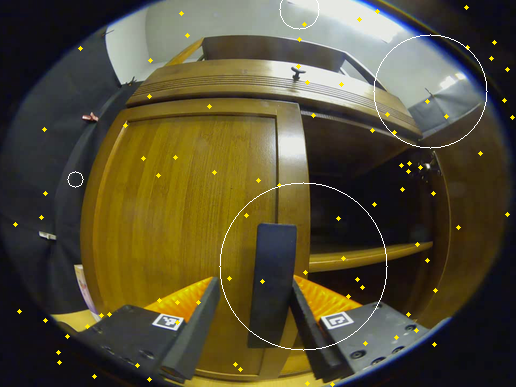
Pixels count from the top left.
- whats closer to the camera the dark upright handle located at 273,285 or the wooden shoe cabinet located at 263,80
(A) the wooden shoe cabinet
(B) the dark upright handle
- B
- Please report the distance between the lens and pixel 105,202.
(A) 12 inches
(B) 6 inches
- B
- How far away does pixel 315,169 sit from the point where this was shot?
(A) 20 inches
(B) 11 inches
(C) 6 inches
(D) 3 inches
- A
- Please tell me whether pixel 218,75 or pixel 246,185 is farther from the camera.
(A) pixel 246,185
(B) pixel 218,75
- B
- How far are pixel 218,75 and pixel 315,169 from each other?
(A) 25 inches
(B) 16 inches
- B
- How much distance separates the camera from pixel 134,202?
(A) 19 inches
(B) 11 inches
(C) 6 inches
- C
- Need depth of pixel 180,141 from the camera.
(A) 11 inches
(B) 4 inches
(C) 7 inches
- C
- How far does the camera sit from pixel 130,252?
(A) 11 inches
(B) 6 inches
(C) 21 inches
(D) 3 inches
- B
